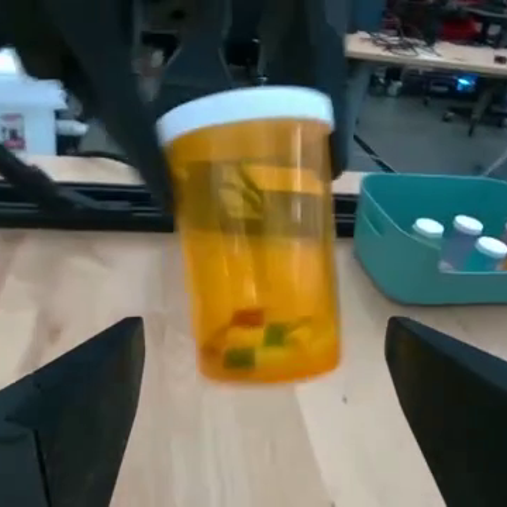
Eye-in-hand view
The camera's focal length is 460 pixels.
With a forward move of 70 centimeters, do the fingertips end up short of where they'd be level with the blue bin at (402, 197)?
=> nope
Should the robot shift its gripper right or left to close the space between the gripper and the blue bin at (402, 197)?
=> right
